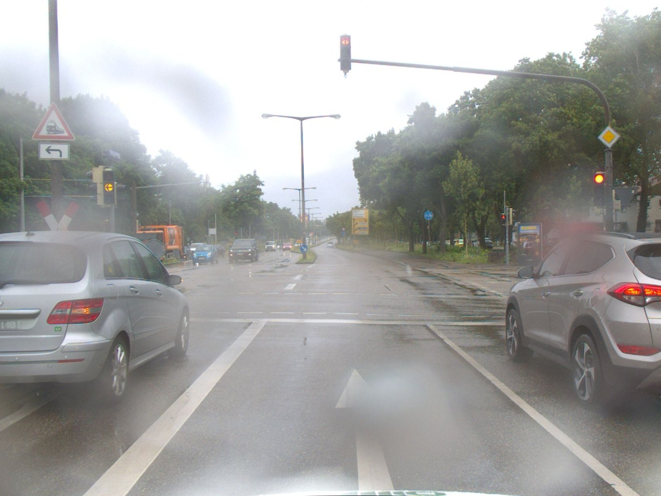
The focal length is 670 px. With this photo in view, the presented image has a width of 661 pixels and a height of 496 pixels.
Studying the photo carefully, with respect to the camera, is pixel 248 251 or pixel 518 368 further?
pixel 248 251

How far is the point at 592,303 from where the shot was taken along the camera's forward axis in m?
5.92

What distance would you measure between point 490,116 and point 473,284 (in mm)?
30974

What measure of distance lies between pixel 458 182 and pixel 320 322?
34.2 metres

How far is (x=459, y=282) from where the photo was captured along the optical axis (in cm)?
2481

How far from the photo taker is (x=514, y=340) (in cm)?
913

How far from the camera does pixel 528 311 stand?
838 cm

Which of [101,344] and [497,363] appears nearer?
[101,344]

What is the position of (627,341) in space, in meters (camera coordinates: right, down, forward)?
(2.54, 0.76, 5.60)

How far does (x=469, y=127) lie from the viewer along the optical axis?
51386mm

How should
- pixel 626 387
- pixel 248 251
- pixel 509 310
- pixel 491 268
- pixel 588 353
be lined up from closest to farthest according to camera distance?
pixel 626 387 → pixel 588 353 → pixel 509 310 → pixel 491 268 → pixel 248 251

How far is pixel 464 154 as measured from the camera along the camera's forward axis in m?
51.8

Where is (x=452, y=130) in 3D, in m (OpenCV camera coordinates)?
(9.48, -8.72, 51.42)

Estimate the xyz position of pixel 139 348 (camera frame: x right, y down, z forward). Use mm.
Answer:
(-1955, 979, 6921)

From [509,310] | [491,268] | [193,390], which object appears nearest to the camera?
[193,390]

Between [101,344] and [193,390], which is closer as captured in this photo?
[101,344]

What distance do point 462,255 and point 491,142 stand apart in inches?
355

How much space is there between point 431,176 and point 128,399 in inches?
1859

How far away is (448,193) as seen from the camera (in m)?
47.1

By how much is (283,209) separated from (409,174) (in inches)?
473

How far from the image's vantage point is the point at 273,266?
4732cm

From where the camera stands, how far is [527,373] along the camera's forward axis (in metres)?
7.96

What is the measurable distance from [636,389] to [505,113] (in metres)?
46.4
